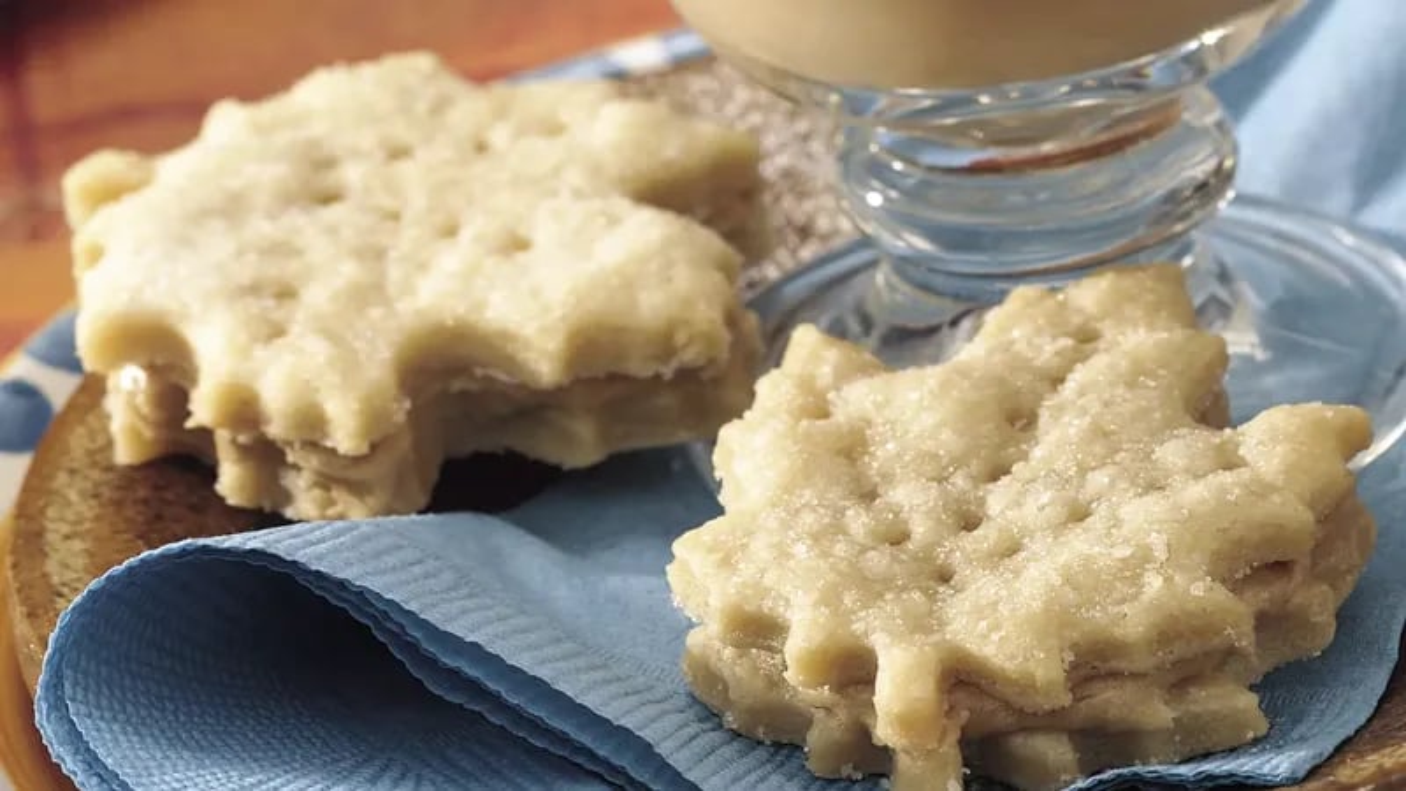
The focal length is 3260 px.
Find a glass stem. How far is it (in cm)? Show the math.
Location: (1030, 199)
Edge pixels: (862, 227), (1234, 167)
Span in the image = sqrt((1234 - 862)^2 + (227 - 167)^2) = 377 px
Physical span ≈ 3.5 cm
Depth = focal length * physical span / span in the image = 3260 * 3.5 / 377 = 30.3 cm
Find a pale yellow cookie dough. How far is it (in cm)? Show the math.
Location: (417, 282)
Edge pixels: (79, 308), (739, 255)
Span in the image = sqrt((739 - 79)^2 + (308 - 255)^2) = 662 px
Physical span ≈ 6.1 cm
Depth = focal length * physical span / span in the image = 3260 * 6.1 / 662 = 30.0 cm
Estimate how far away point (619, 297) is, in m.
0.291
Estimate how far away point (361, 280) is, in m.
0.299
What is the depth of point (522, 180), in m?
0.314
